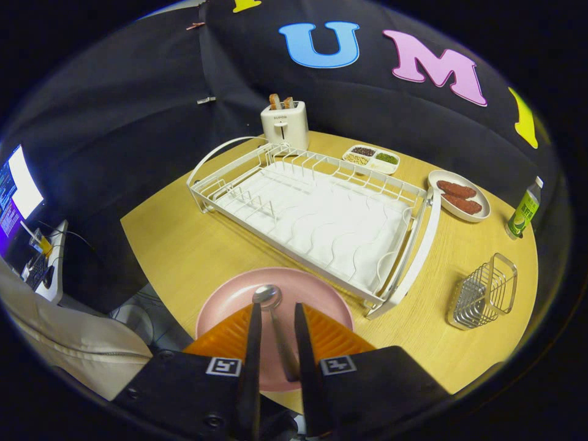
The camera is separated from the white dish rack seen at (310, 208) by 38 cm.
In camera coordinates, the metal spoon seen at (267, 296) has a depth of 24 cm.
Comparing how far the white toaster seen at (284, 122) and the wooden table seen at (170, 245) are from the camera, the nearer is the wooden table.
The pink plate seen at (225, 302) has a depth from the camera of 23 cm.
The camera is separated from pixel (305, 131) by 52 cm.
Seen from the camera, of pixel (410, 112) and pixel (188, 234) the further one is pixel (410, 112).
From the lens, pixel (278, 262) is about 31 cm away.
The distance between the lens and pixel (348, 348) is 8 cm.
